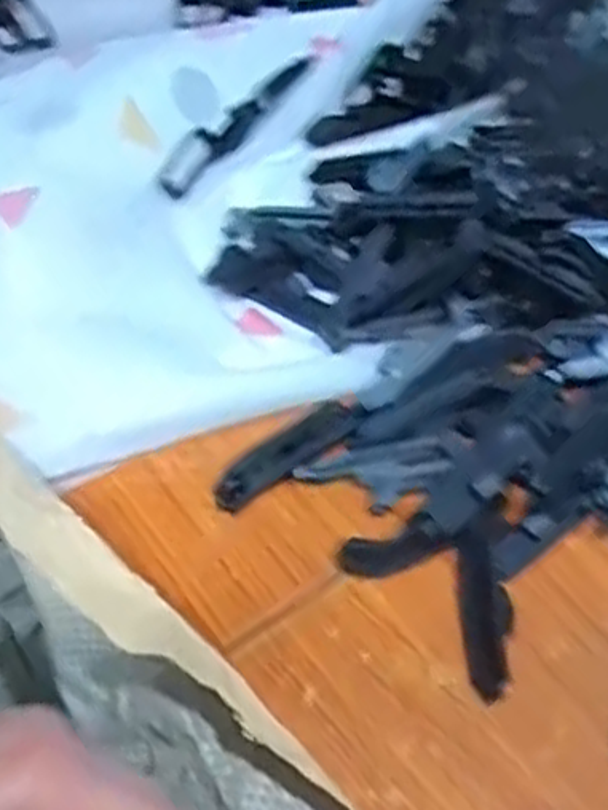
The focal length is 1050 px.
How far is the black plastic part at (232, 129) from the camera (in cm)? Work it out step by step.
Endpoints: (161, 188), (312, 55)
Real size ≈ 11.2 cm
Size in the image = √((312 − 161)² + (188 − 55)²) = 201 px
Depth = focal length × real size / size in the image = 1050 × 11.2 / 201 = 58.5 cm
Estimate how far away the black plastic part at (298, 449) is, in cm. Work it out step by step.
Endpoints: (214, 501), (359, 406)
Real size ≈ 7.4 cm
Size in the image = √((359 − 214)² + (501 − 406)²) = 173 px
Depth = focal length × real size / size in the image = 1050 × 7.4 / 173 = 44.9 cm
